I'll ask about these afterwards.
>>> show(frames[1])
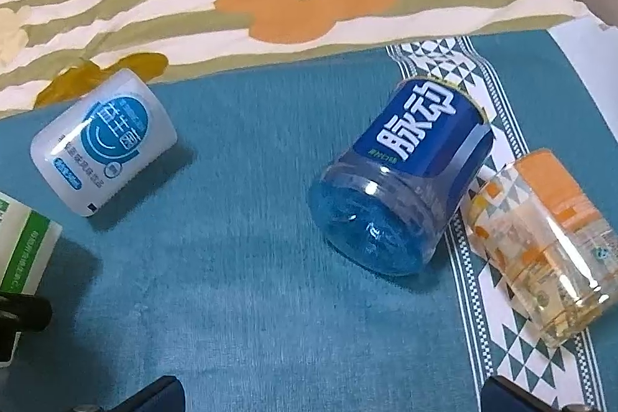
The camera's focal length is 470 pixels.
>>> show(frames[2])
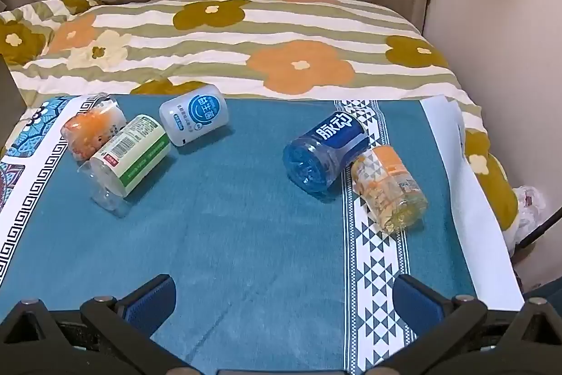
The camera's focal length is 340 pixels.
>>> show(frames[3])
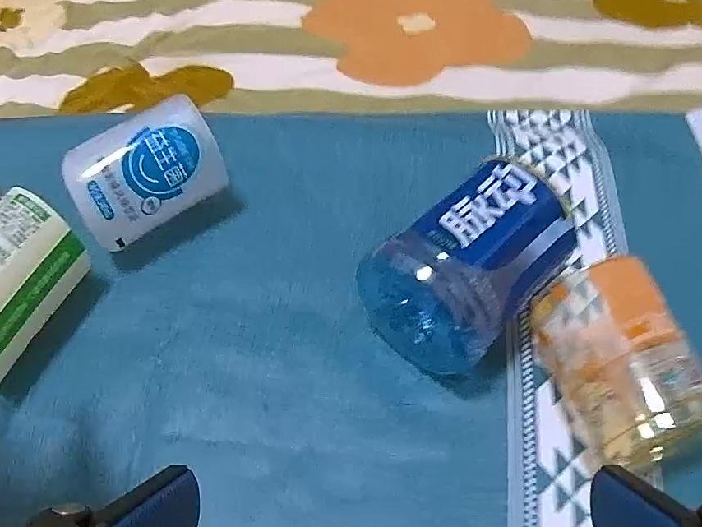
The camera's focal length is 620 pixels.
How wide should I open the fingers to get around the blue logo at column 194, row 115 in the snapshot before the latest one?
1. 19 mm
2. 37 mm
2. 37 mm

